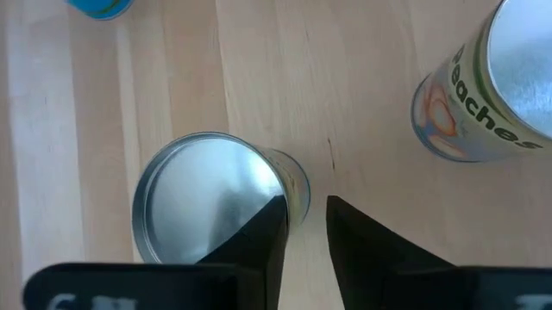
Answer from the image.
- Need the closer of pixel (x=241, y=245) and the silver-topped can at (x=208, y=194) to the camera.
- That's pixel (x=241, y=245).
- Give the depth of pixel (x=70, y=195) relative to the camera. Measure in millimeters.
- That's 236 mm.
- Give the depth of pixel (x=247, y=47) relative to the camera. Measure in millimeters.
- Somewhere near 211 mm.
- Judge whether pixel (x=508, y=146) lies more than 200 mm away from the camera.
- no
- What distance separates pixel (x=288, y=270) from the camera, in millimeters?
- Pixel (x=288, y=270) sits about 196 mm away.
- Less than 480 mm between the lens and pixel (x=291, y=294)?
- yes
